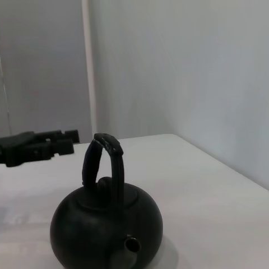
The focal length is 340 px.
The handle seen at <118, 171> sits 345 mm from the camera.
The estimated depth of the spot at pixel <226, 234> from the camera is 449 mm.
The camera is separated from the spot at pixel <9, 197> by 570 mm.
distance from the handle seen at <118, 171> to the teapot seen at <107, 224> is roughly 56 mm
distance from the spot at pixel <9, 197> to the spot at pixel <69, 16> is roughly 881 mm
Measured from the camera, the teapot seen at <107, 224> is 349 mm away.
